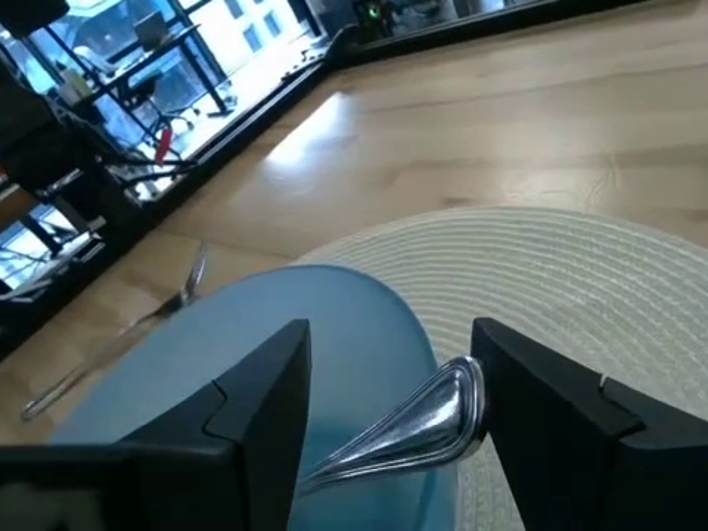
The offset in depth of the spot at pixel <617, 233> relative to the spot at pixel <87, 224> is -29cm.
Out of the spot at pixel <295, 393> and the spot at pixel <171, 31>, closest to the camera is the spot at pixel <295, 393>.
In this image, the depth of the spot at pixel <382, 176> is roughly 39cm.
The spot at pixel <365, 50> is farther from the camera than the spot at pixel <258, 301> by 42cm.
